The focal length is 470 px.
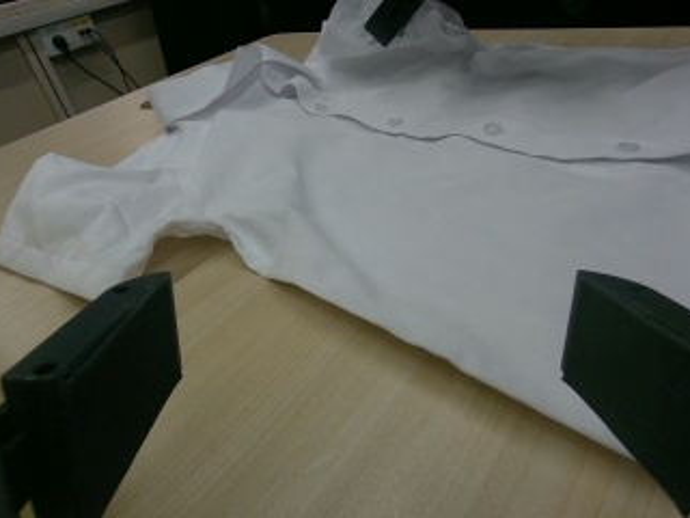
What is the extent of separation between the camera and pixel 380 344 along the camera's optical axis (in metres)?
0.17

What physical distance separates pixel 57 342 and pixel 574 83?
0.35 m

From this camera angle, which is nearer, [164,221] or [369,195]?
[164,221]

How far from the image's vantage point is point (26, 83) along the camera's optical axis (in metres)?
1.39

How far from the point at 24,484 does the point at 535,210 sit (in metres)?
0.21

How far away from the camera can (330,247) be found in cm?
22.4

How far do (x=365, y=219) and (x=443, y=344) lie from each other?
0.09 m

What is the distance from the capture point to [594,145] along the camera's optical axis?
25.7cm

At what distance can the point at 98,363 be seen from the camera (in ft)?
0.22

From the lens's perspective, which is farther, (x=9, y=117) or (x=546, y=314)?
(x=9, y=117)

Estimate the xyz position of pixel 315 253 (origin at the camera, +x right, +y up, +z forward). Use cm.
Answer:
(-1.4, 0.3, 22.2)

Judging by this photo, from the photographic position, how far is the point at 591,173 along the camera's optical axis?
0.24m

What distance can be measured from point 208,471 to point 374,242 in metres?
0.12

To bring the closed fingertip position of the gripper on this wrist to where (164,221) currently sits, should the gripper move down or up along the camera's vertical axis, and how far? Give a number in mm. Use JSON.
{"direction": "up", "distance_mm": 26}

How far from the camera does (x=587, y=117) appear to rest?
283mm

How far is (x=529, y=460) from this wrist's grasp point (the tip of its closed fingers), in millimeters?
67

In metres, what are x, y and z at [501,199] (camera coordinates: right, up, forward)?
(0.077, 0.029, 0.233)

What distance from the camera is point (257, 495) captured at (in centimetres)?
13.3

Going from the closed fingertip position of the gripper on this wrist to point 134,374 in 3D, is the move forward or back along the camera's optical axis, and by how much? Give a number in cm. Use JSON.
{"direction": "back", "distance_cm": 3.5}

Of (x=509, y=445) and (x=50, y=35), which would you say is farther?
(x=50, y=35)

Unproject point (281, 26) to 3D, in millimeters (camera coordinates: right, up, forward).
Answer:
(-189, 688, 1379)

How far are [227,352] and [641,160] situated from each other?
0.22 meters

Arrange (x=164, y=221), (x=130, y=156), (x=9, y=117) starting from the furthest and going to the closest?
1. (x=9, y=117)
2. (x=130, y=156)
3. (x=164, y=221)

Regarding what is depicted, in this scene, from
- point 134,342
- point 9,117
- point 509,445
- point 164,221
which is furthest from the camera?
point 9,117

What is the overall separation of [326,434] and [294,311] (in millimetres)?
59

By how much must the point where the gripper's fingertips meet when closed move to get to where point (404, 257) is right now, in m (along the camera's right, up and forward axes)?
(0.019, 0.008, 0.094)

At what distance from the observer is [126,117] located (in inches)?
17.92
